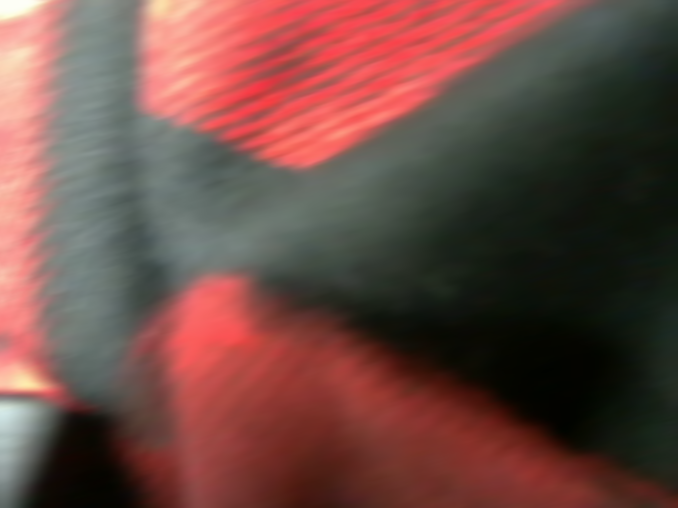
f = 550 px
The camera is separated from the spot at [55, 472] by 36 mm.
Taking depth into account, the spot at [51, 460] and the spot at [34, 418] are 3 mm apart.
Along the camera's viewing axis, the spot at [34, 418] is 35 mm out.
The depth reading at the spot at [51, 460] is 36 mm.
